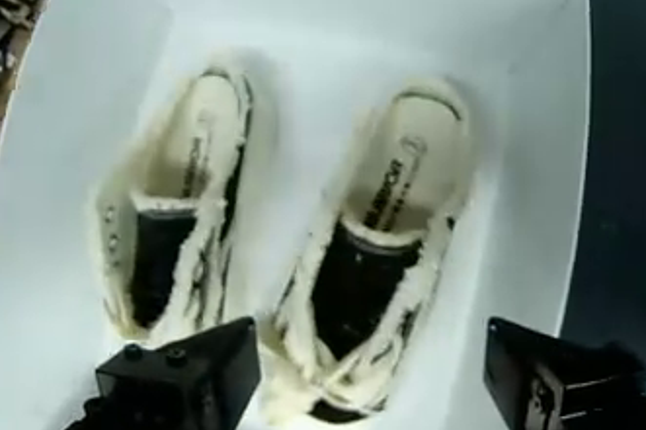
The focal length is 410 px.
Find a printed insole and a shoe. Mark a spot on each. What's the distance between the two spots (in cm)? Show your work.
Printed insole: at (412, 167), depth ≈ 26.3 cm
Shoe: at (334, 339), depth ≈ 22.0 cm
Offset across the image ≈ 10.8 cm
Depth offset = 26.3 - 22.0 = 4.3 cm
Total distance = √(offset across the image² + depth offset²) = √(10.8² + 4.3²) = 11.6 cm
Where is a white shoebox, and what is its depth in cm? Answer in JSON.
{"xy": [340, 6], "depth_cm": 26.5}
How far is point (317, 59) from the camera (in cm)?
30.4
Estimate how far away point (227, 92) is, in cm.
25.6
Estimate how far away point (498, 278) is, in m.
0.247
